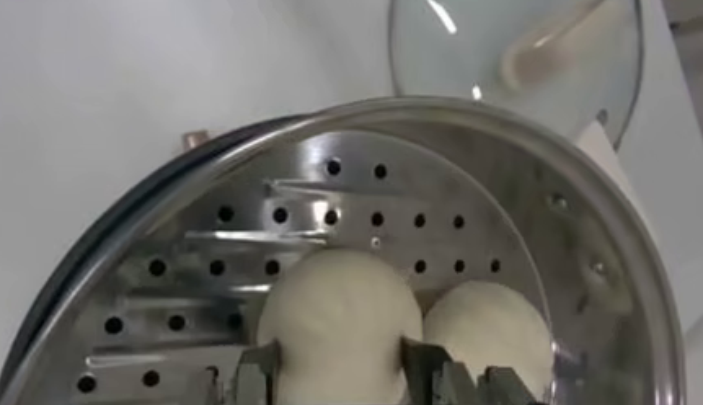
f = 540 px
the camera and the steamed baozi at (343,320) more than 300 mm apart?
nope

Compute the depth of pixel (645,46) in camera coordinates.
56.6 cm

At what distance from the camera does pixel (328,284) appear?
23.2 cm

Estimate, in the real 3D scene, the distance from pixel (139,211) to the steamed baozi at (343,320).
10.5 cm

